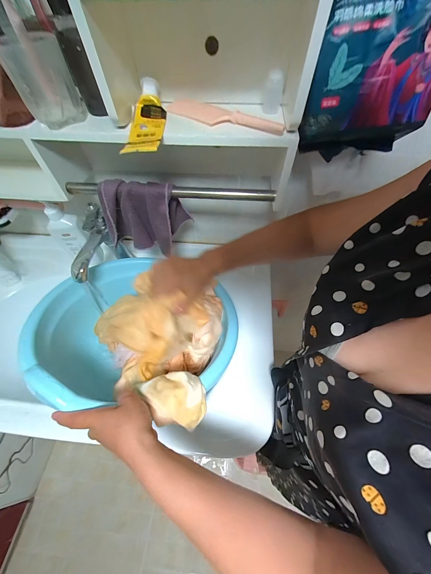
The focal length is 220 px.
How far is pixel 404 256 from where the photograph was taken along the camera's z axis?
0.20 metres

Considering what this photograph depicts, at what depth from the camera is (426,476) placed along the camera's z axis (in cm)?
12.9

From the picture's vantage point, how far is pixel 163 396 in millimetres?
330

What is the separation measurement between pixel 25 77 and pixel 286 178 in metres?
0.37

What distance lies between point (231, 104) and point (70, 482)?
1.40 metres

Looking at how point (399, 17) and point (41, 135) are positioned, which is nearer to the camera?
point (399, 17)

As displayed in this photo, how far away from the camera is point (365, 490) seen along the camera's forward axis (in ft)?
0.47

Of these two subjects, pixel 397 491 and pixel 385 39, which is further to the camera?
pixel 385 39

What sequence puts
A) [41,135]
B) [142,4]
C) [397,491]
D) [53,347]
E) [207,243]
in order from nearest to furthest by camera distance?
[397,491], [142,4], [41,135], [53,347], [207,243]

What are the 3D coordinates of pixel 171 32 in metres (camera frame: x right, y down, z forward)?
(-0.051, -0.297, 0.260)

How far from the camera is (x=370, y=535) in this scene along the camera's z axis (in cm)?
13.0

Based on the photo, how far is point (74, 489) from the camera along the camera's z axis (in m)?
0.93

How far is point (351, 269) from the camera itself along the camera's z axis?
22.9 centimetres

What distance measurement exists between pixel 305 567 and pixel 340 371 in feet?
0.52

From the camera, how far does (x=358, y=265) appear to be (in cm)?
22.5

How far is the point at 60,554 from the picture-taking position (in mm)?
843

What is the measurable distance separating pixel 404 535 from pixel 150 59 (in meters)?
0.53

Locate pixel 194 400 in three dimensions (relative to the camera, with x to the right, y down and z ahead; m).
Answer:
(-0.032, 0.172, 0.338)

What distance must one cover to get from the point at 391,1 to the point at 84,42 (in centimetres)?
31.5

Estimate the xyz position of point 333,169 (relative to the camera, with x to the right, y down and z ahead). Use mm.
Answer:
(204, -203, 387)

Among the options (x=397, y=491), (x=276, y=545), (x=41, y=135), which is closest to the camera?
(x=397, y=491)

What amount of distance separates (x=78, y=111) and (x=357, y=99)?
38.2 cm

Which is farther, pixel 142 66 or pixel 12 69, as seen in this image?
pixel 142 66
